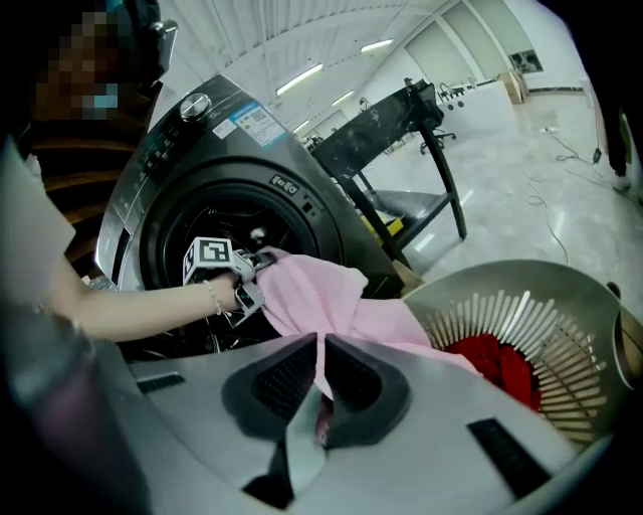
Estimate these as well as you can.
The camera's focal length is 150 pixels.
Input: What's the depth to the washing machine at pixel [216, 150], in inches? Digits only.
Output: 8.5
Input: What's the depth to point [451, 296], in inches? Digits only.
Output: 7.2
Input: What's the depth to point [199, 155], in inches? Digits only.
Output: 8.1
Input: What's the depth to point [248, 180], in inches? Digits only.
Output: 10.4
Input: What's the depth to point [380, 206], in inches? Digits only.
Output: 38.6
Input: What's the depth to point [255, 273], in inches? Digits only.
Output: 11.4
